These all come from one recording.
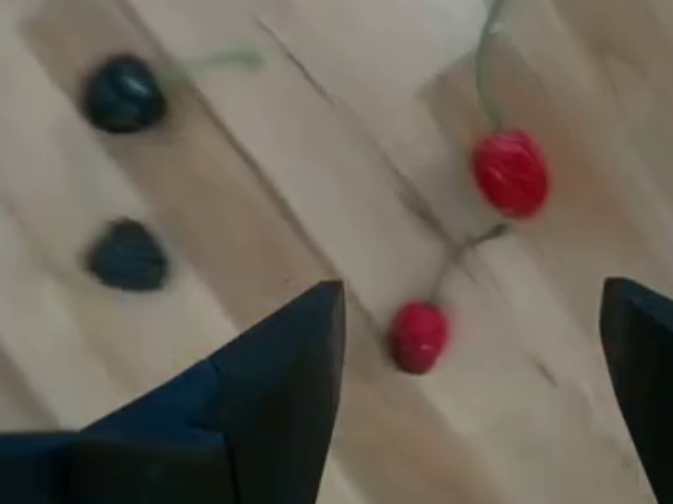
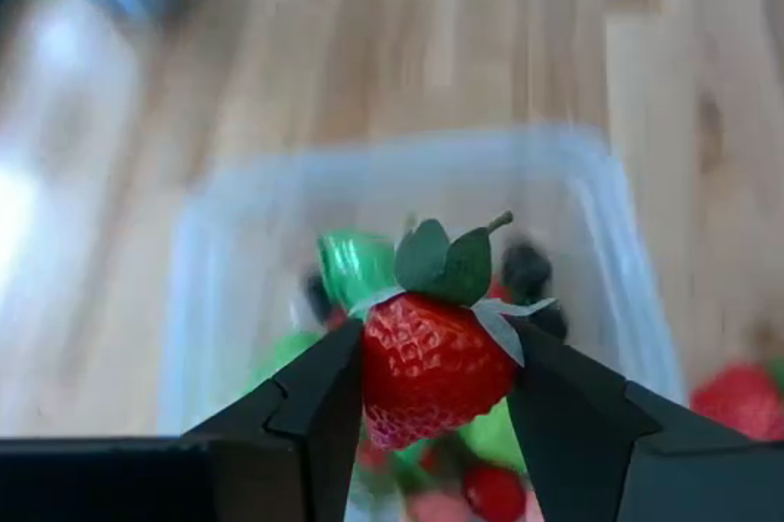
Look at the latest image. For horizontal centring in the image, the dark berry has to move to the left.
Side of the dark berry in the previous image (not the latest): left.
